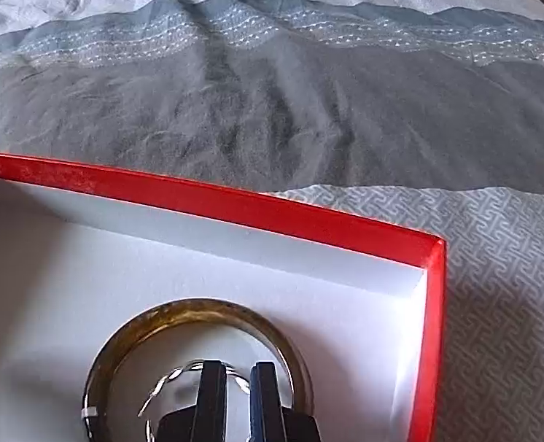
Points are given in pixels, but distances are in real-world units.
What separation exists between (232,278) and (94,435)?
0.08 meters

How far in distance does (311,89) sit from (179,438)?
21.8cm

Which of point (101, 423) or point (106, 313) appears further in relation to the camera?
point (106, 313)

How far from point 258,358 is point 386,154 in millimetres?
121

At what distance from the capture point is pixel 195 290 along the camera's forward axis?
0.17 m

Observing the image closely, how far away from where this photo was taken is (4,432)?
129 millimetres

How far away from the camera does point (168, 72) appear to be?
0.28 m

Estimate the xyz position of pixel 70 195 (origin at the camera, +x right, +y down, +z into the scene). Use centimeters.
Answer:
(-8.2, -1.2, 17.1)

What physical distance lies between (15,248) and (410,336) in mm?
167

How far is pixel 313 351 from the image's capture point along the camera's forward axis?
0.15 meters

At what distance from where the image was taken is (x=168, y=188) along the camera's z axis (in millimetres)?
155

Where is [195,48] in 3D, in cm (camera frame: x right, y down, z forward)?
(-5.2, -12.4, 30.2)

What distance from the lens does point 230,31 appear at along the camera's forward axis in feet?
1.04

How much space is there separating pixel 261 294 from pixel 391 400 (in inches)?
2.39

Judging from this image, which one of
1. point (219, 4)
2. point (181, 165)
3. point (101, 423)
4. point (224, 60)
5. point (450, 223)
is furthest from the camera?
point (219, 4)

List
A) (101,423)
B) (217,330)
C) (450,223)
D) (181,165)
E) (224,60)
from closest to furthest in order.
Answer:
(101,423)
(217,330)
(450,223)
(181,165)
(224,60)

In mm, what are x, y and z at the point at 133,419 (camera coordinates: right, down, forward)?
(-45, 65, 132)

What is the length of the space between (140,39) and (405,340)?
0.968ft

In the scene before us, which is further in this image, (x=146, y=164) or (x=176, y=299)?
(x=146, y=164)

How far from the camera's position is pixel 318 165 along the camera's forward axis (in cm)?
21.0

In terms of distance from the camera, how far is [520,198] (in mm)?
197

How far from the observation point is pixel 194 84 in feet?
0.87

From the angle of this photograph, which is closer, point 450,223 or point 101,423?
point 101,423
